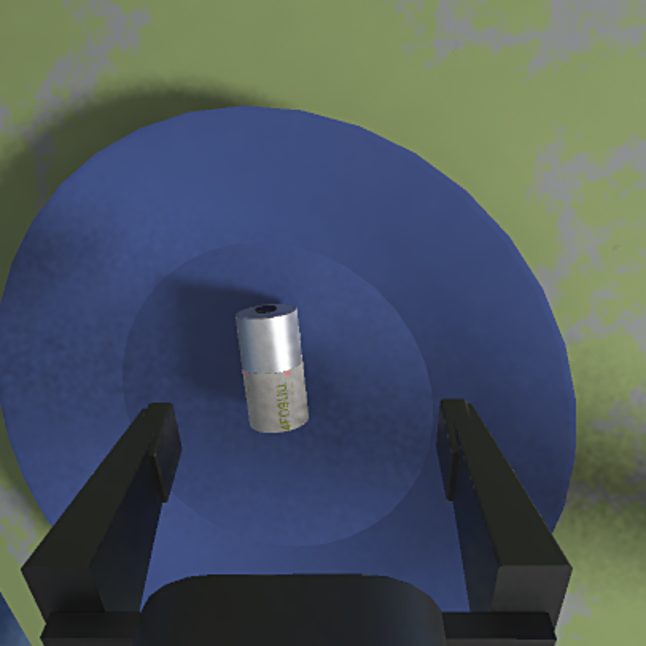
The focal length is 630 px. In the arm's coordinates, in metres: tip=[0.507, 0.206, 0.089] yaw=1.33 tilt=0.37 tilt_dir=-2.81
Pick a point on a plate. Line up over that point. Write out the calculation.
Plate: at (369, 330)
Where the gripper would land: (370, 319)
Offset right in the image ≈ 0.000 m
Offset up in the image ≈ -0.005 m
Image right, in the arm's axes = (cos(yaw), sin(yaw)) = (cos(1.33), sin(1.33)) = (0.238, 0.971)
Image up, in the arm's axes = (-sin(yaw), cos(yaw)) = (-0.971, 0.238)
Move = offset right × image right + offset up × image up = 0.000 × (0.238, 0.971) + (-0.005) × (-0.971, 0.238) = (0.005, -0.001) m
Target = tip + move = (0.507, 0.206) + (0.005, -0.001) = (0.512, 0.205) m
Length of the move = √(0.005² + (-0.001)²) = 0.005 m
Lined up already (within 0.02 m)? 0.005 < 0.02, so yes
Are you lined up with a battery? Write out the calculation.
Battery: at (272, 366)
Where the gripper would land: (370, 319)
Offset right in the image ≈ -0.036 m
Offset up in the image ≈ -0.015 m
Image right, in the arm's axes = (cos(yaw), sin(yaw)) = (cos(1.33), sin(1.33)) = (0.238, 0.971)
Image up, in the arm's axes = (-sin(yaw), cos(yaw)) = (-0.971, 0.238)
Move = offset right × image right + offset up × image up = -0.036 × (0.238, 0.971) + (-0.015) × (-0.971, 0.238) = (0.006, -0.039) m
Target = tip + move = (0.507, 0.206) + (0.006, -0.039) = (0.513, 0.167) m
Length of the move = √(0.006² + (-0.039)²) = 0.039 m
Lined up (within 0.02 m)? 0.039 ≥ 0.02, so no
